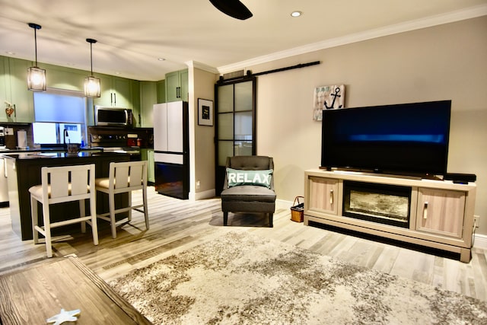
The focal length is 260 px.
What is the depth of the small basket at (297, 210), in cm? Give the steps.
Endpoints: (297, 195), (297, 222)
Real span: about 37.3 cm
Apparent span = 222 - 195 = 27 px
Depth = focal length * real span / apparent span = 260 * 37.3 / 27 = 359.2 cm
